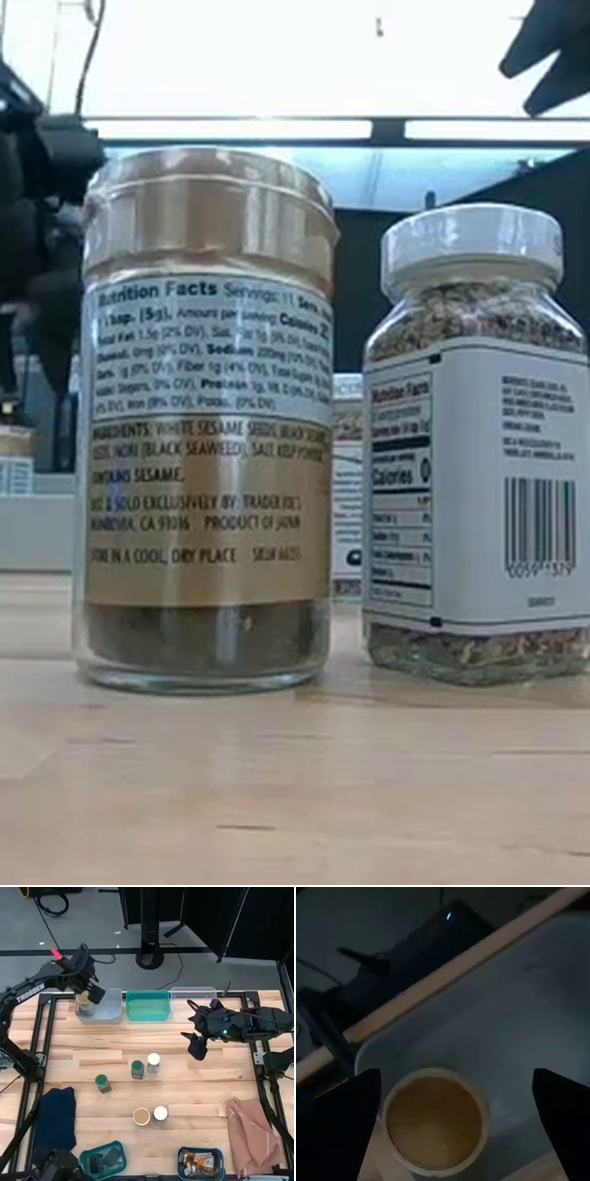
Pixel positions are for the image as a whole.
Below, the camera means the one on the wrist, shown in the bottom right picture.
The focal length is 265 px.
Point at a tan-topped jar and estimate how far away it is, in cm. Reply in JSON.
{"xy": [435, 1120], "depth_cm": 14.7}
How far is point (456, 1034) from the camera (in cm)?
25.9
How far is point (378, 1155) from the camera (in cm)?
26.5
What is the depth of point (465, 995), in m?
0.229
